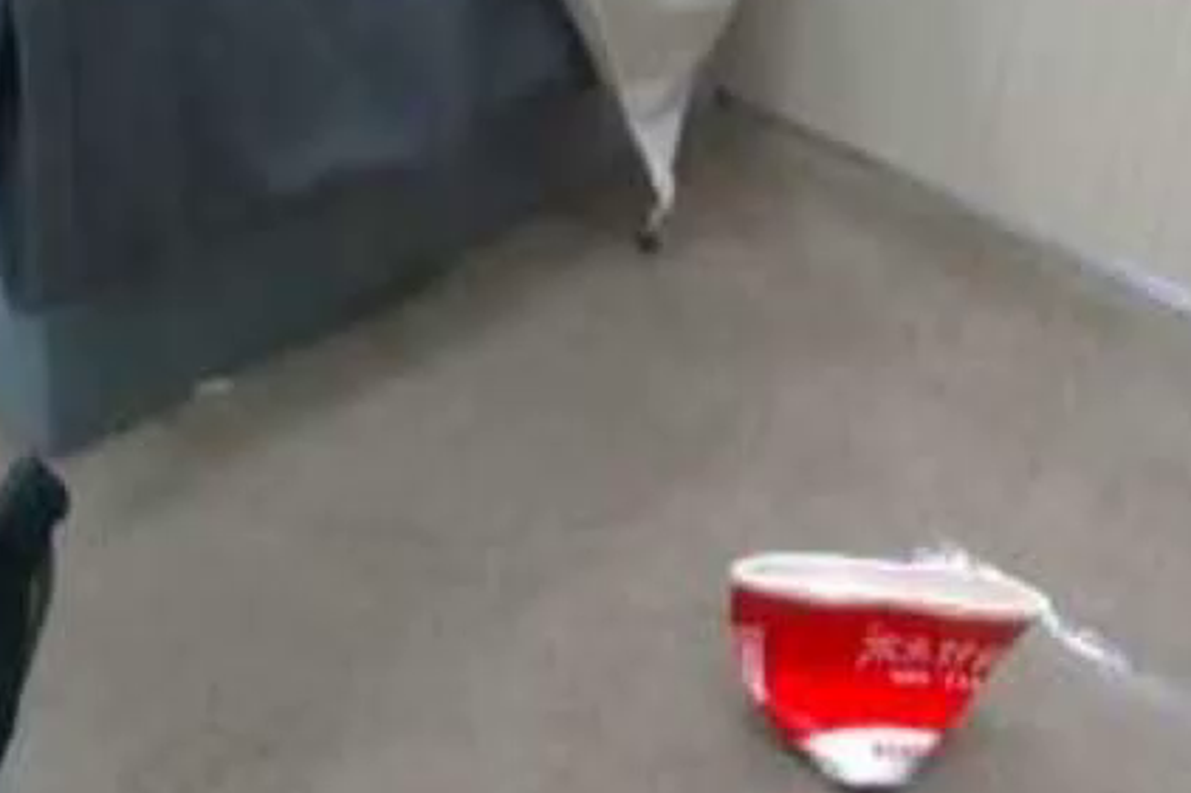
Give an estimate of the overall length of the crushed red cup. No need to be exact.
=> 131 millimeters
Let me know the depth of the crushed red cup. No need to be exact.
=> 708 millimeters
